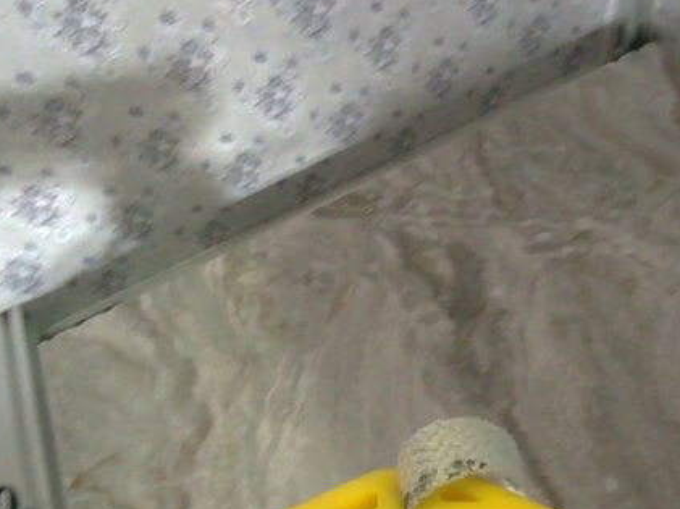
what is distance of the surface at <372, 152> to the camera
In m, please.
Roughly 0.703 m
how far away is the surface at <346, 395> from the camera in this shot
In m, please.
Roughly 0.509 m
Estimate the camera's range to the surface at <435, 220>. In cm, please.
Roughly 59.3 cm
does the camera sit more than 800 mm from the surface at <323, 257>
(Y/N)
N
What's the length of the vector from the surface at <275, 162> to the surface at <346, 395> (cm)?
Roughly 26.4 cm
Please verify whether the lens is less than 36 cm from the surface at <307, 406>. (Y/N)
N
